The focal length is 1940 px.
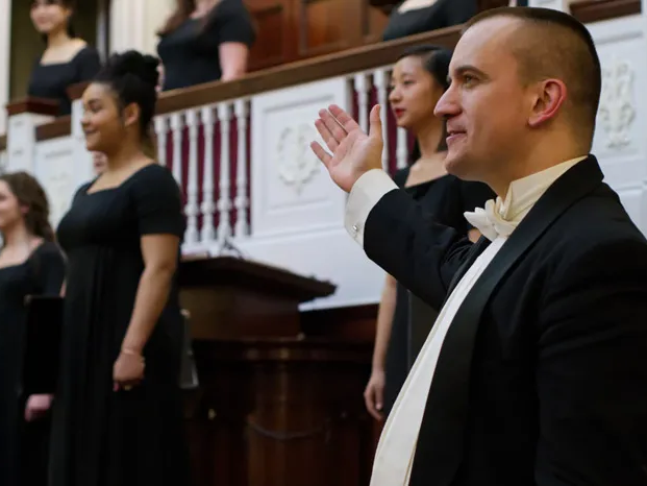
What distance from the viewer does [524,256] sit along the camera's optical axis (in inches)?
91.4

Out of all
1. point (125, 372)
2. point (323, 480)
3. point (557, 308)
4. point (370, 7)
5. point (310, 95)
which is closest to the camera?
point (557, 308)

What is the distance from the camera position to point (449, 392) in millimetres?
2276

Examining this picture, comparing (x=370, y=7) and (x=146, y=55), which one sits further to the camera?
(x=370, y=7)

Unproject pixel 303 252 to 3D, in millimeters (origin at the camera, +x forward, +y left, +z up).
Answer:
(8376, 86, -43)

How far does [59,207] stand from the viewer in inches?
394

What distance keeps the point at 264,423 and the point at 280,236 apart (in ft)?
7.39

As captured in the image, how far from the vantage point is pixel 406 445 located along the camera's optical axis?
2.39 metres

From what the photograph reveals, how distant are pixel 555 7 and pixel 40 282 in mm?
2147

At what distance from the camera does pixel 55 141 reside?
10125 mm

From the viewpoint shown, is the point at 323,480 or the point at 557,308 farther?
the point at 323,480

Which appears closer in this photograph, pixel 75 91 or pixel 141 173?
pixel 141 173

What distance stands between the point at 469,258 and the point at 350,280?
5531mm

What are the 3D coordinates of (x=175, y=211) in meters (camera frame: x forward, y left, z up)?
(5.40, 0.41, 0.09)

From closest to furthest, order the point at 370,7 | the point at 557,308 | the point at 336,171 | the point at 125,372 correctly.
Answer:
the point at 557,308
the point at 336,171
the point at 125,372
the point at 370,7

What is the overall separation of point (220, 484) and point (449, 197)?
199cm

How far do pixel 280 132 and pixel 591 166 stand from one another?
6.33 meters

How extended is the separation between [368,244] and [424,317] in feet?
6.78

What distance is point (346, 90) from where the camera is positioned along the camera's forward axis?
27.4 feet

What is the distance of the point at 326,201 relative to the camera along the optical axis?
833 centimetres

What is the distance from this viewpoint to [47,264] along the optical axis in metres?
6.69

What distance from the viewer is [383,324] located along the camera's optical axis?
17.8 feet

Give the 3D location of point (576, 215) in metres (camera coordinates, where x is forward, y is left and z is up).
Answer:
(2.31, -0.30, 0.03)
